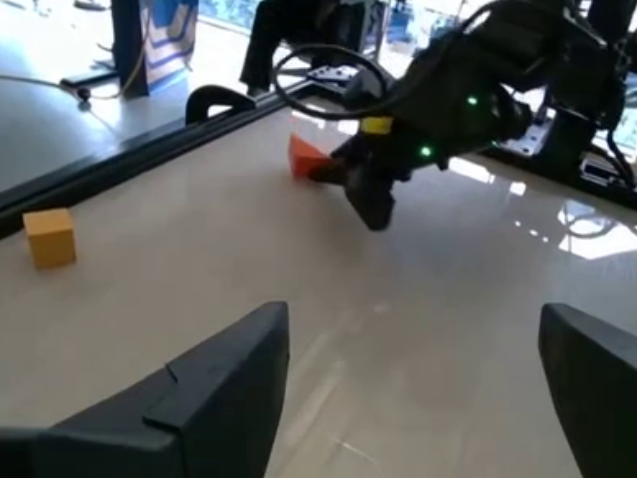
Estimate depth: the yellow-orange cube seen at (x=50, y=235). Measure in cm. Answer in JSON. Answer: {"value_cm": 40}
From this vantage point, how far off is the spot at (x=247, y=237), in cm? Answer in JSON. Answer: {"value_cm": 48}
I want to know how far the spot at (x=13, y=133) is from the yellow-orange cube seen at (x=50, y=235). Measure in cm. Answer in JSON. Answer: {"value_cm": 230}
So how far away from us is the spot at (x=214, y=64) in this picture, in cm? Answer in JSON. Answer: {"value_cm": 338}
Need depth of the spot at (x=13, y=133) from the camera. Measure in cm. Answer in JSON. Answer: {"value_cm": 236}
Can you tell how much farther the camera is from the spot at (x=583, y=148) than from the spot at (x=426, y=309), in cm? Answer in JSON. Answer: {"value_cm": 21}
How far would I have to move to get from the spot at (x=247, y=237) to the spot at (x=583, y=148) in a straight line, in cm? Answer in JSON. Answer: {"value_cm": 45}
What's the range from the camera to the spot at (x=470, y=150), in cm? Answer in JSON. Answer: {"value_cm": 45}
